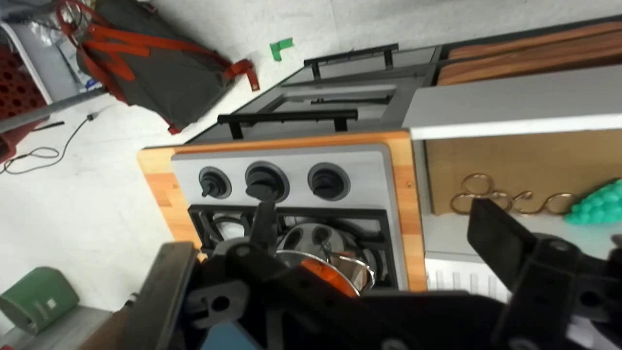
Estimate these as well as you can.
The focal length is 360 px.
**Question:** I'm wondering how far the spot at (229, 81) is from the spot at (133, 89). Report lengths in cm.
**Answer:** approx. 28.6 cm

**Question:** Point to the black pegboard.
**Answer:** I don't see the black pegboard anywhere in the frame.

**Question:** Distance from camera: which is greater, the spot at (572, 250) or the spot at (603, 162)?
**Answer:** the spot at (603, 162)

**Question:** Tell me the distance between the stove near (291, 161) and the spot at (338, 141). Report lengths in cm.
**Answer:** approx. 6.0 cm

